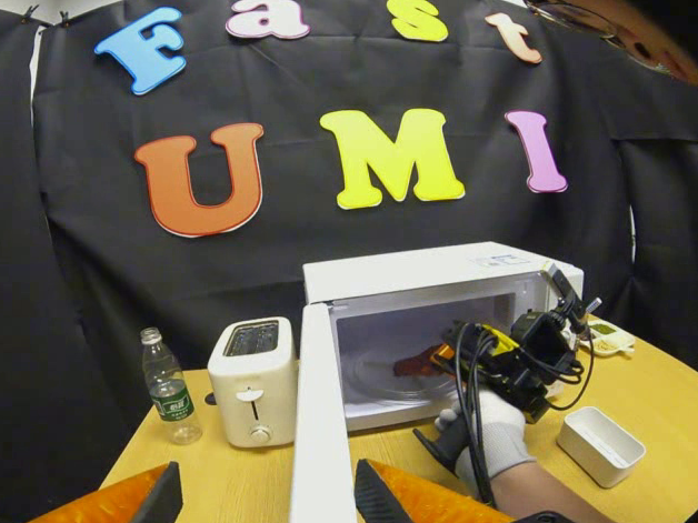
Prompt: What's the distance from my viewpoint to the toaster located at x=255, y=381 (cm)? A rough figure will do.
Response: 40 centimeters

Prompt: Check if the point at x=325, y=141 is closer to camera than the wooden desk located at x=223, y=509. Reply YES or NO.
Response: NO

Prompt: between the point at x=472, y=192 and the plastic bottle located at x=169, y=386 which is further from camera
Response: The point at x=472, y=192

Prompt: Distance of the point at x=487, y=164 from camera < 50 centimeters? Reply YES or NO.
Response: NO

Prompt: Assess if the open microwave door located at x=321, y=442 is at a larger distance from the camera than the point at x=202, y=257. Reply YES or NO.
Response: NO

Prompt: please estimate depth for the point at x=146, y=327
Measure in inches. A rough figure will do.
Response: 28 inches

